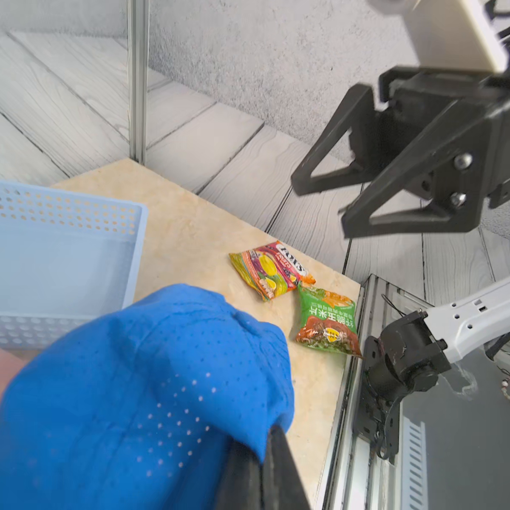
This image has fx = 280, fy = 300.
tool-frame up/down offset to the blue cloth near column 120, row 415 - Up 20 millimeters.
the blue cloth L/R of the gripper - Left.
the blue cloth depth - 77 millimeters.
